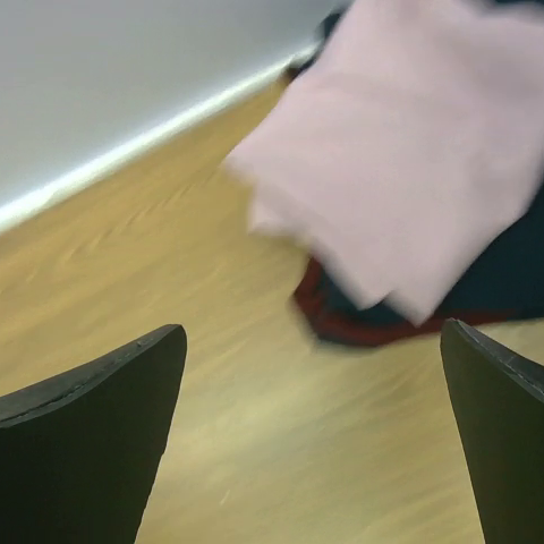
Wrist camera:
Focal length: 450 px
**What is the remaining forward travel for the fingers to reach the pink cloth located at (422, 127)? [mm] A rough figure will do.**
192

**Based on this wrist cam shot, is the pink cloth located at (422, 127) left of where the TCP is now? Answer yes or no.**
No

